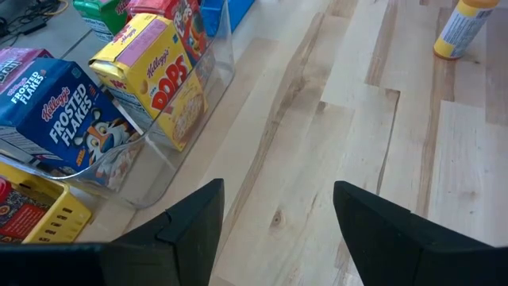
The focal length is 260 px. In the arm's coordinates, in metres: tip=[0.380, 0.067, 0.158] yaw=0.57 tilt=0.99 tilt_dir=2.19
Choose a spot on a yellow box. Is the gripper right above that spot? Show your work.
Yellow box: at (141, 67)
Spot straight below the gripper: (283, 265)
Gap right in the picture ≈ -0.106 m
Gap up in the picture ≈ 0.127 m
Picture right, in the arm's axes = (cos(yaw), sin(yaw)) = (cos(0.57), sin(0.57)) = (0.842, 0.540)
Picture up, in the arm's axes = (-sin(yaw), cos(yaw)) = (-0.540, 0.842)
Move = gap right × picture right + gap up × picture up = -0.106 × (0.842, 0.540) + 0.127 × (-0.540, 0.842) = (-0.158, 0.050) m
Goal = tip + move = (0.380, 0.067) + (-0.158, 0.050) = (0.222, 0.117) m
Length of the move = √((-0.158)² + 0.050²) = 0.166 m
Lined up (within 0.02 m)? 0.166 ≥ 0.02, so no
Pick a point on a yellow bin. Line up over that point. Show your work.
Yellow bin: at (62, 222)
Spot straight below the gripper: (283, 265)
Gap right in the picture ≈ -0.203 m
Gap up in the picture ≈ 0.035 m
Picture right, in the arm's axes = (cos(yaw), sin(yaw)) = (cos(0.57), sin(0.57)) = (0.842, 0.540)
Picture up, in the arm's axes = (-sin(yaw), cos(yaw)) = (-0.540, 0.842)
Move = gap right × picture right + gap up × picture up = -0.203 × (0.842, 0.540) + 0.035 × (-0.540, 0.842) = (-0.190, -0.080) m
Goal = tip + move = (0.380, 0.067) + (-0.190, -0.080) = (0.190, -0.013) m
Length of the move = √((-0.190)² + (-0.080)²) = 0.206 m
Lined up before moving (within 0.02 m)? 0.206 ≥ 0.02, so no
